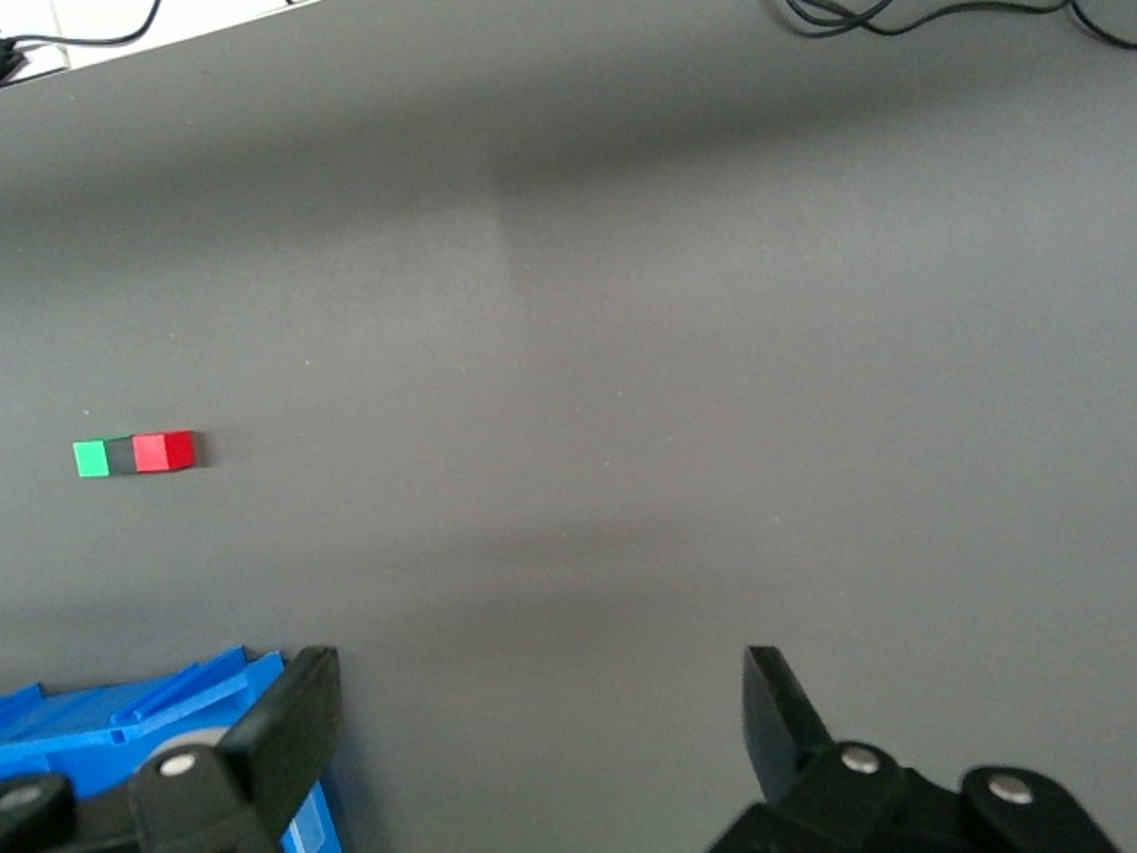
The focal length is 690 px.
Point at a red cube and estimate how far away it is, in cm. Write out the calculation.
Pixel: (160, 452)
Opposite edges: (135, 454), (192, 449)
Size in the image = √((192 − 135)² + (454 − 449)²) = 57 px
Actual size ≈ 5.3 cm
Distance from the camera = focal length × actual size ÷ size in the image = 690 × 5.3 ÷ 57 = 64.2 cm
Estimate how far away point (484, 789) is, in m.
0.692
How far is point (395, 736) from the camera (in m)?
0.699
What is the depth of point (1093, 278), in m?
0.527
